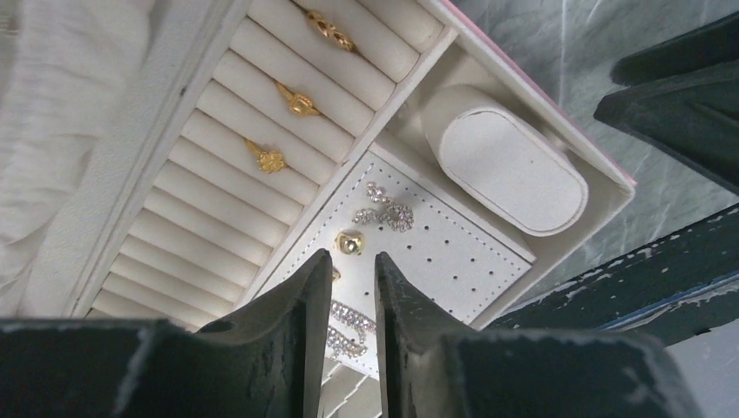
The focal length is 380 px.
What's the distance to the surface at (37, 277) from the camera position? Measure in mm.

166 millimetres

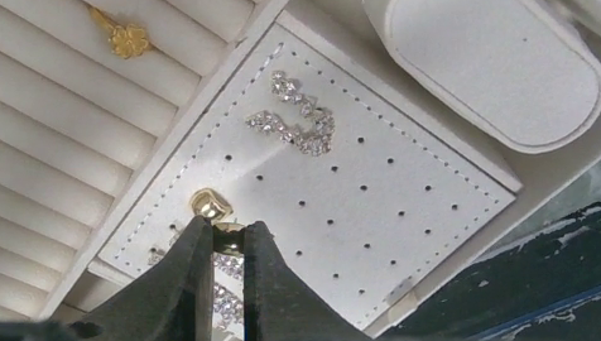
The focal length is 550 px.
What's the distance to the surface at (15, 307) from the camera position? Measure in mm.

197 millimetres

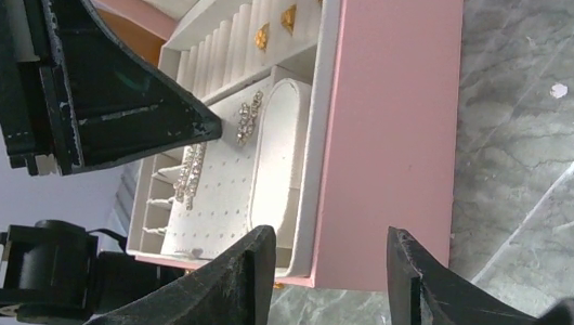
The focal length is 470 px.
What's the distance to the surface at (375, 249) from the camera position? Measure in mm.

186 millimetres

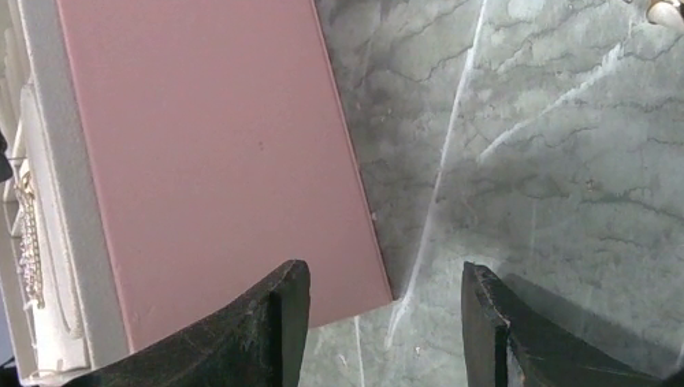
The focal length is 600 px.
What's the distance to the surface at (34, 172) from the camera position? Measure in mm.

246 millimetres

